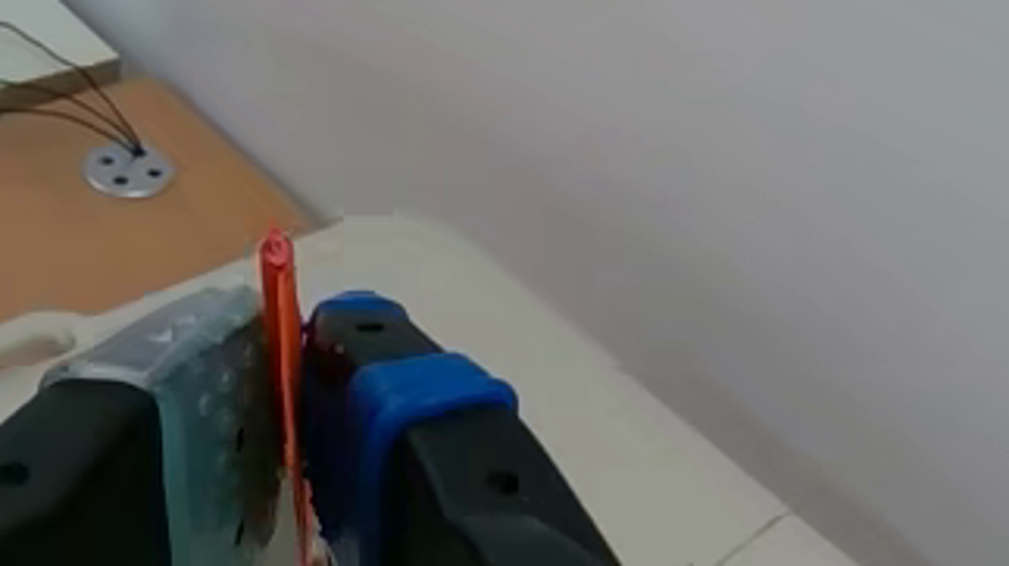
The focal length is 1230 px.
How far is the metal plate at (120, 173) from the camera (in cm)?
100.6
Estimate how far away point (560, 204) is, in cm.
81.0
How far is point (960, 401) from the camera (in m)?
0.642
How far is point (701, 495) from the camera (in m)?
0.567
